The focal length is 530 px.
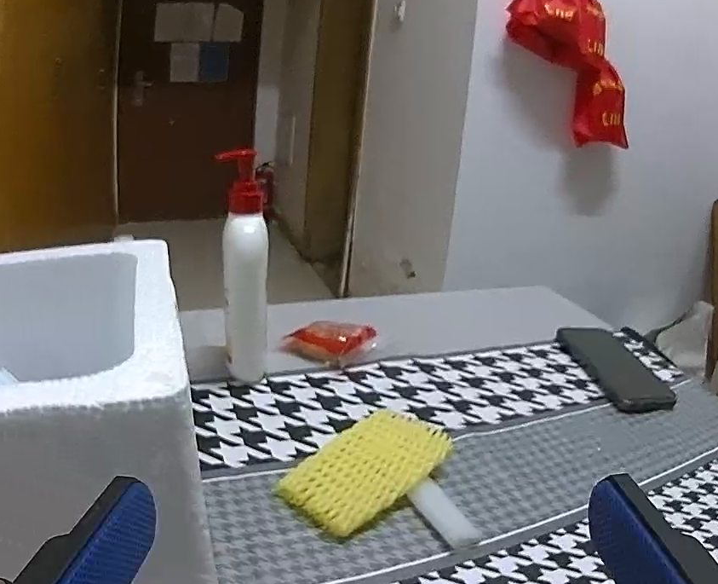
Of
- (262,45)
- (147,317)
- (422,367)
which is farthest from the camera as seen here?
(262,45)

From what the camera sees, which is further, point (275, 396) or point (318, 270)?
point (318, 270)

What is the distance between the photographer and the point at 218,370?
0.471 m

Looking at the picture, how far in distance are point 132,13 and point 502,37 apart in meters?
2.967

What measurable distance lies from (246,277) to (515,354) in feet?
0.978

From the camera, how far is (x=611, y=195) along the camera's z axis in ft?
5.519

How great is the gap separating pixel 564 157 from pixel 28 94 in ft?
5.604

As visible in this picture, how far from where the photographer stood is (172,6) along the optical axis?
3.192 m

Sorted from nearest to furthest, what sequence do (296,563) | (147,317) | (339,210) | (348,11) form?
(147,317) < (296,563) < (348,11) < (339,210)

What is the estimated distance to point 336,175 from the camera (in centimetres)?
292.2

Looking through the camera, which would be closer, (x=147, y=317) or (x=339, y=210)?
(x=147, y=317)

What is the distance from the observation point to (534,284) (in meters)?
1.702

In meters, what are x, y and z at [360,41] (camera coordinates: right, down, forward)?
(0.003, -1.287, 2.477)

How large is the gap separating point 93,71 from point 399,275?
2.033 m

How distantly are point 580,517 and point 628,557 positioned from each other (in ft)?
0.908

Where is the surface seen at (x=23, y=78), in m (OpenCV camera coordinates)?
(-1.002, -0.653, 1.242)

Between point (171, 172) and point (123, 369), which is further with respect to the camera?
point (171, 172)

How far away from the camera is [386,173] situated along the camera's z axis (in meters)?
1.948

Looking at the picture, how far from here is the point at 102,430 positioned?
143mm

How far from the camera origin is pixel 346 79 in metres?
2.722

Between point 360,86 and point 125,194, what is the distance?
7.308 ft

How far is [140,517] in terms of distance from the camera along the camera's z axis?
98mm

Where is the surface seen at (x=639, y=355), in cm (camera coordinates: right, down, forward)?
(33.5, 7.2, 56.2)
